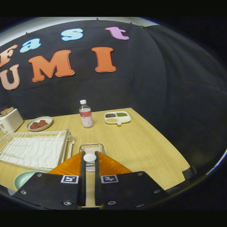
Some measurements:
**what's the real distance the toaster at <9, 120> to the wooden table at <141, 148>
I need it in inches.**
My estimate is 32.2in.

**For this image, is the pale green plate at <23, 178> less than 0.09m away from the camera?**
no

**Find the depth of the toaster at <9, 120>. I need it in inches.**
It's about 16.6in away.

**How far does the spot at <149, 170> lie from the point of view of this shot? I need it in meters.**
It's roughly 0.305m from the lens.

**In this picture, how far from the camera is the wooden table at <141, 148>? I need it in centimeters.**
It's 42.5cm away.

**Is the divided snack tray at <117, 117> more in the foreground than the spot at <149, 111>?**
yes

